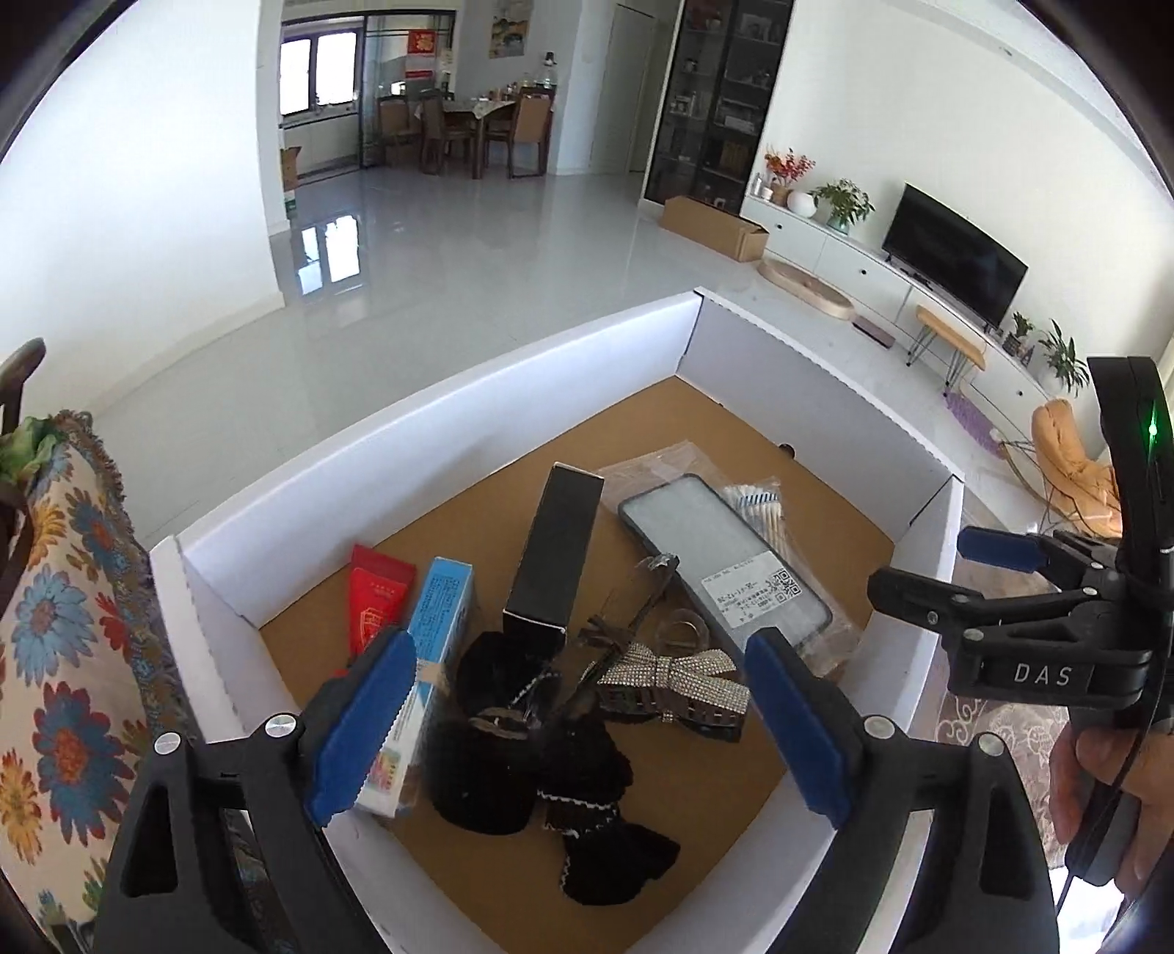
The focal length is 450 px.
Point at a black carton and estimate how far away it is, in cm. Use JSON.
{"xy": [555, 558], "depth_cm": 23.3}
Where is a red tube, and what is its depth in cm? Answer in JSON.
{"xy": [375, 602], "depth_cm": 24.0}
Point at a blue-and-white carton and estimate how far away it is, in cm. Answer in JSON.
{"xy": [434, 624], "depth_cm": 21.0}
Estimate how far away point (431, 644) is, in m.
0.204
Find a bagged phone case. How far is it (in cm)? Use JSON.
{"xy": [720, 558], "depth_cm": 30.0}
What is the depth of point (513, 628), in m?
0.215
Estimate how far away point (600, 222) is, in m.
2.556
